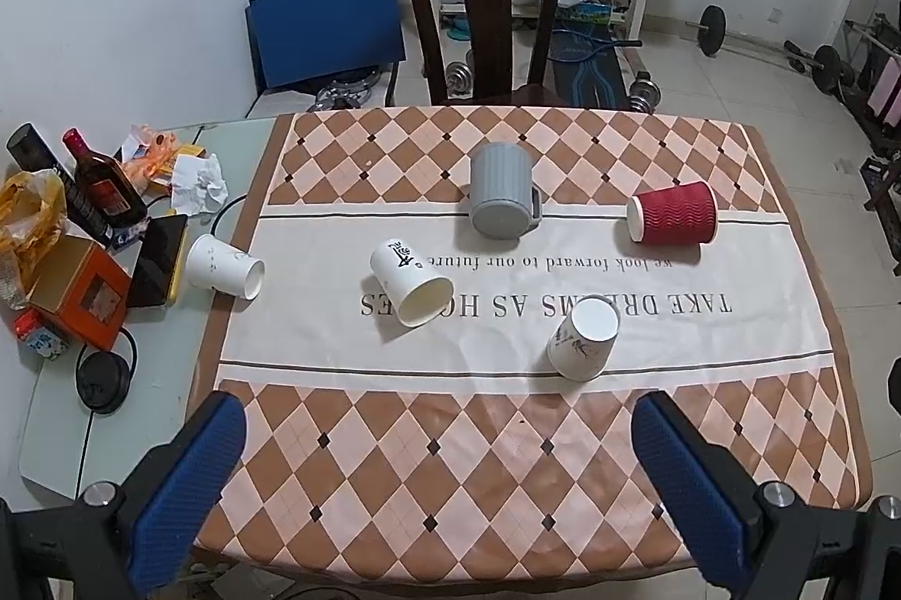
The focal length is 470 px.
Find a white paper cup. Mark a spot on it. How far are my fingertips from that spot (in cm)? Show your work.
Where the fingertips would meet: pixel (435, 376), depth ≈ 13.1 cm
White paper cup: pixel (417, 292), depth ≈ 52.0 cm
Forward = object depth - fingertip depth = 52.0 - 13.1 = 38.9 cm
Right of the fingertips ≈ -2.1 cm
Down from the fingertips ≈ 0.7 cm
Straight-line distance = √(forward² + right² + down²) = √(38.9² + (-2.1)² + 0.7²) = 39.0 cm
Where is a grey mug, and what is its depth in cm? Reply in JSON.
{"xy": [506, 202], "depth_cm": 55.2}
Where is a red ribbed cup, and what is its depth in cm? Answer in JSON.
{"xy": [676, 216], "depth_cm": 54.1}
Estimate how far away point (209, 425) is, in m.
0.091
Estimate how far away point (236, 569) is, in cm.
93.0
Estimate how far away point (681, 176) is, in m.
0.662
